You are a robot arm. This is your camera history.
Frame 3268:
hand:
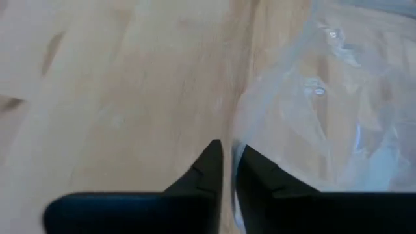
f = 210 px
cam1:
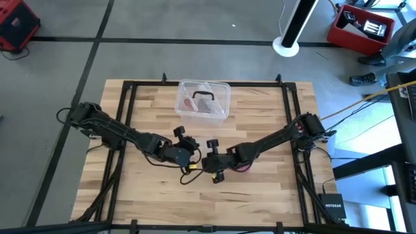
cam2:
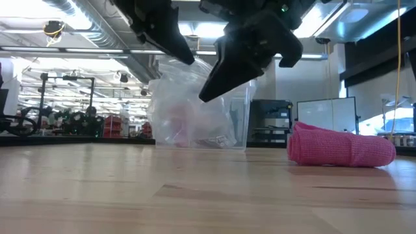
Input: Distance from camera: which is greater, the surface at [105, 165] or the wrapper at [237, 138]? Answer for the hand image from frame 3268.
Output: The wrapper at [237, 138].
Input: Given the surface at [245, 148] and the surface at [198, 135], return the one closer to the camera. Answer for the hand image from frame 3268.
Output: The surface at [245, 148].
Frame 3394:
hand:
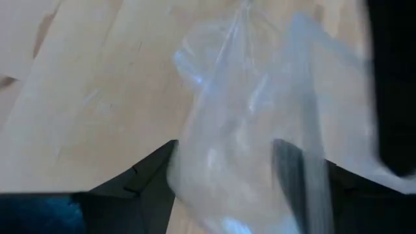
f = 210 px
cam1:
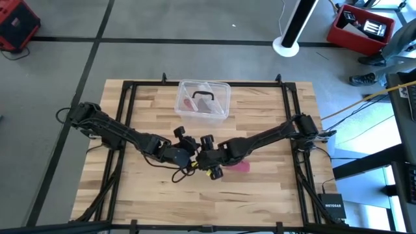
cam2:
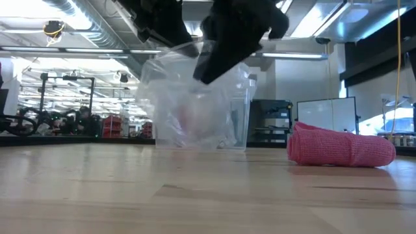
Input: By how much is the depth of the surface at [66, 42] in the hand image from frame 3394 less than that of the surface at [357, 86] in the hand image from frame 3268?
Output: 93 mm.
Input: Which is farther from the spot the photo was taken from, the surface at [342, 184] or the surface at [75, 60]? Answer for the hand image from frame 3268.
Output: The surface at [342, 184].
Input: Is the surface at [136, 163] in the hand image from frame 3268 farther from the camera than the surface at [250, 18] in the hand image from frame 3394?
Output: No.
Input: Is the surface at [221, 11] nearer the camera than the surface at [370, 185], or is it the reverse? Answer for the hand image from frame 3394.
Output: The surface at [370, 185].
